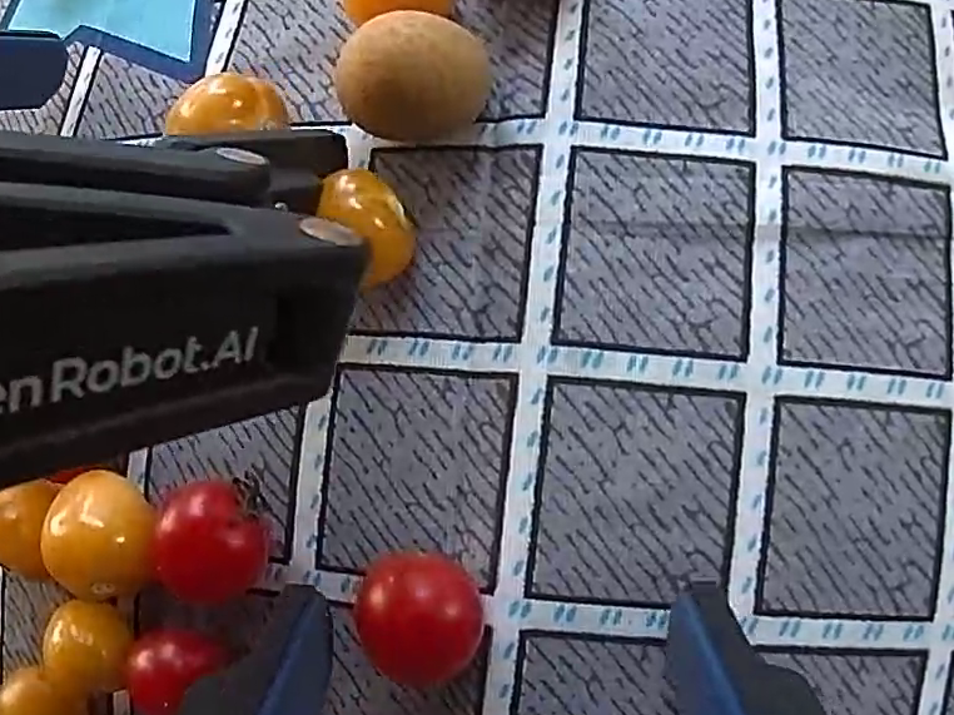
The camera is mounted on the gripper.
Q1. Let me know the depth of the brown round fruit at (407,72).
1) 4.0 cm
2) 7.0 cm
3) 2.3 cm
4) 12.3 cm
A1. 4)

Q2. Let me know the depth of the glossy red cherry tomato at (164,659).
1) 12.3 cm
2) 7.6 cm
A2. 1)

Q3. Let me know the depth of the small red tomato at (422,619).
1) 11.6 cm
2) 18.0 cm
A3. 1)

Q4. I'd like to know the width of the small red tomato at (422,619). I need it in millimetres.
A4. 21 mm

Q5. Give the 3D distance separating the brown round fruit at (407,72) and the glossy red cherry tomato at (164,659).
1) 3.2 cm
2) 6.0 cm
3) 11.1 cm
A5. 3)

